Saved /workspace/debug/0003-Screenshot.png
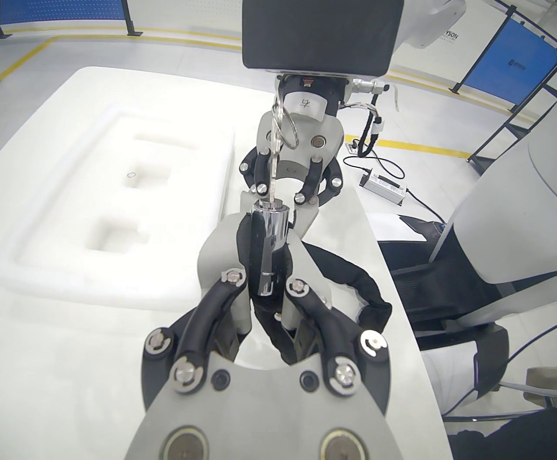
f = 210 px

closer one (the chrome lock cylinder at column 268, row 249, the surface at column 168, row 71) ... chrome lock cylinder at column 268, row 249
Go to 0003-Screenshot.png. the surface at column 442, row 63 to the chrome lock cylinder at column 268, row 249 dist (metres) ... 4.254
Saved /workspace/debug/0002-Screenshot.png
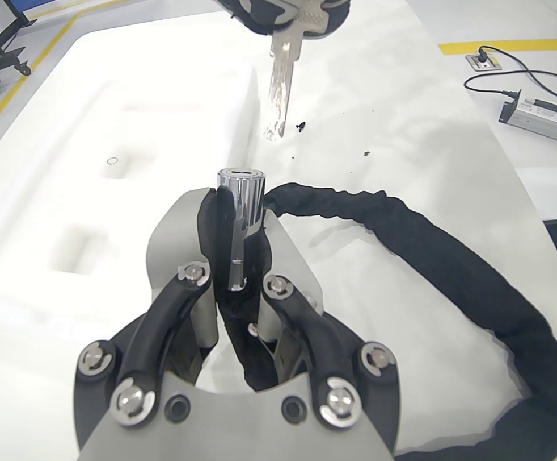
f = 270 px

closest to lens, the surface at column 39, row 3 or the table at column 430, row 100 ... table at column 430, row 100
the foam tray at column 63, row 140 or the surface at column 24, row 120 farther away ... surface at column 24, row 120
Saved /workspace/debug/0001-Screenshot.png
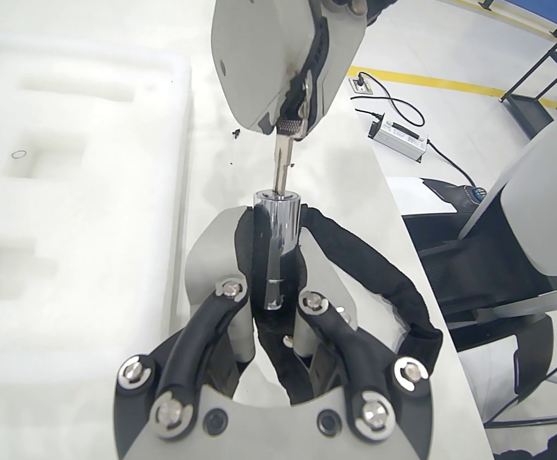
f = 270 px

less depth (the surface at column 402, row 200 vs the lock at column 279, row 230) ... lock at column 279, row 230
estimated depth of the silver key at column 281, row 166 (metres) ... 0.106
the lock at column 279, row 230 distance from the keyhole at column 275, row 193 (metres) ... 0.017
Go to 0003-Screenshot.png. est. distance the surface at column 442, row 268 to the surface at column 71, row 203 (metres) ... 0.841
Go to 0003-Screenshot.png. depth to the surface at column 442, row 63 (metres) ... 2.632
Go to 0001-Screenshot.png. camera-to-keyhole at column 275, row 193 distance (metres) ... 0.112
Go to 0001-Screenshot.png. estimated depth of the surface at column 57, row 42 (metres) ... 0.245
